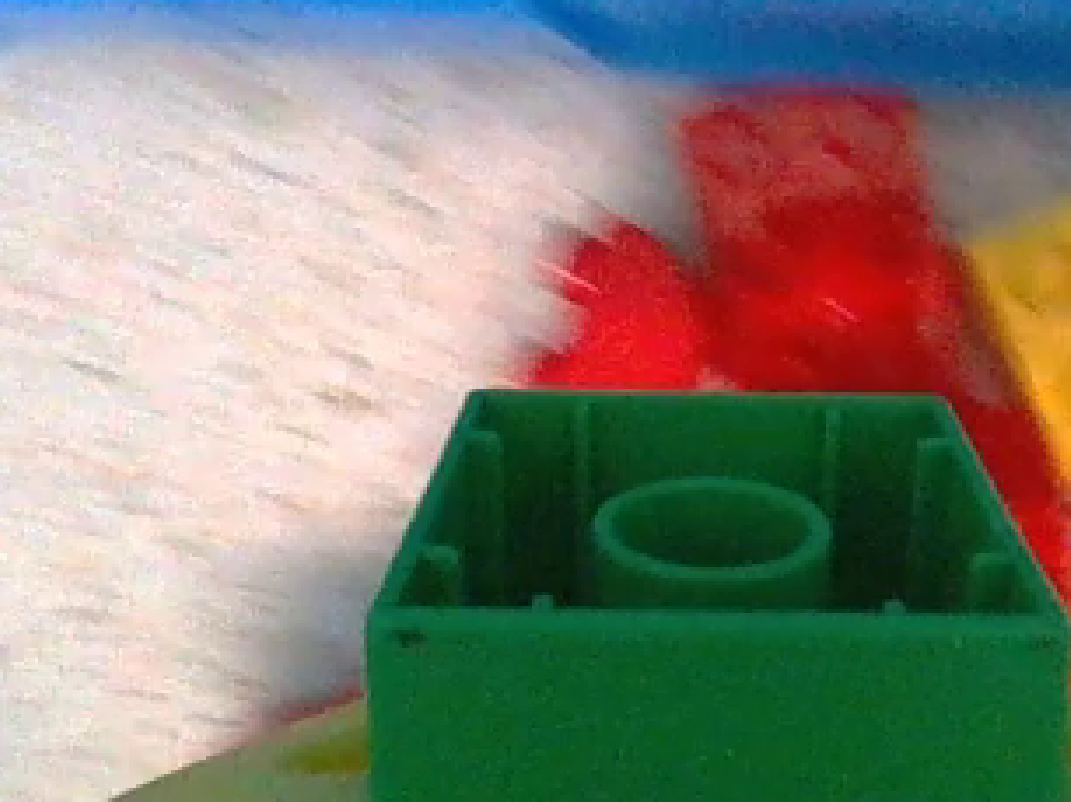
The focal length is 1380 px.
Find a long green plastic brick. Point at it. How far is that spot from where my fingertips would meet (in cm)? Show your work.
Where the fingertips would meet: pixel (707, 764), depth ≈ 9.3 cm
Long green plastic brick: pixel (726, 653), depth ≈ 5.9 cm
Ahead = object depth − fingertip depth = 5.9 − 9.3 = -3.4 cm
Right of the fingertips ≈ 0.0 cm
Down from the fingertips ≈ -1.7 cm
Straight-line distance = √(ahead² + right² + down²) = √((-3.4)² + 0.0² + (-1.7)²) = 3.8 cm
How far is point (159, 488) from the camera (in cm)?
20.9
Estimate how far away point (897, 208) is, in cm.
18.0
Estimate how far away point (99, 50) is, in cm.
21.1
